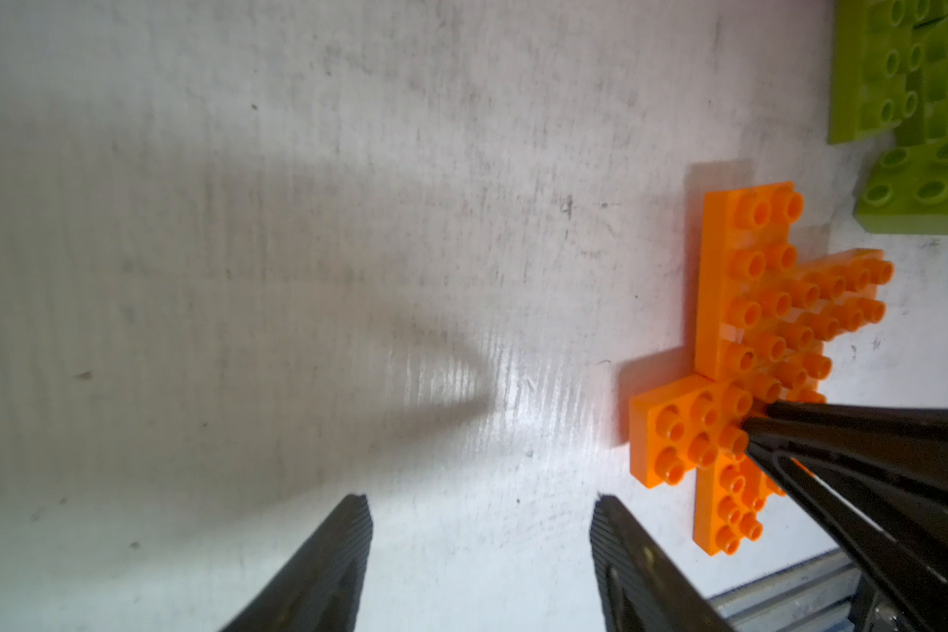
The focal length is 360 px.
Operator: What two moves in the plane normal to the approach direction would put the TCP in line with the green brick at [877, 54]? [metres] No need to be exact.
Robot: Jog 0.15 meters right and 0.11 meters up.
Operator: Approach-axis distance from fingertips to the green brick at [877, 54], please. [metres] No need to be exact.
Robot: 0.10 meters from the fingertips.
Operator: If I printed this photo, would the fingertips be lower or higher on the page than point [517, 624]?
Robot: The fingertips are higher in the photo.
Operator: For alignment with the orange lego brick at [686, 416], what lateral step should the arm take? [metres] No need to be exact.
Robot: 0.08 meters right or so.
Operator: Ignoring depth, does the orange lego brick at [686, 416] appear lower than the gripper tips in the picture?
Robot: No.
